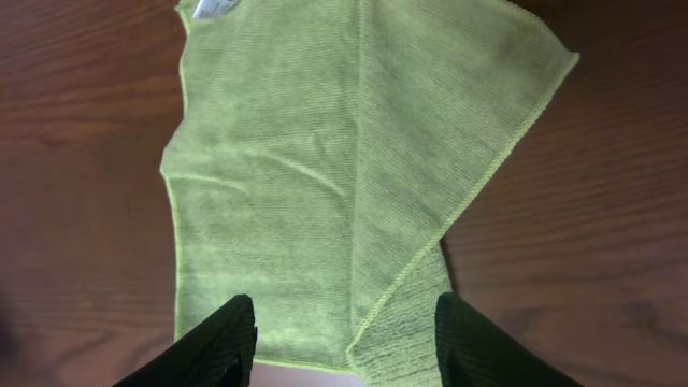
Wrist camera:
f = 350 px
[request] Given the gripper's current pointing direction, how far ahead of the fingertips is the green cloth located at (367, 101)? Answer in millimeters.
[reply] About 166 mm along the axis.
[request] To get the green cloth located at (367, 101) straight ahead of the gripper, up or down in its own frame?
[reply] Shift up.
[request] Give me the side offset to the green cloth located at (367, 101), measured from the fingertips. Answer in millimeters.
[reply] 16 mm to the right, roughly.
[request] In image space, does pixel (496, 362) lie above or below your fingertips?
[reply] In the image, pixel (496, 362) is below the fingertips.
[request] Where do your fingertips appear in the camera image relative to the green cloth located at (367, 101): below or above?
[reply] In the camera image, the fingertips are below the green cloth located at (367, 101).
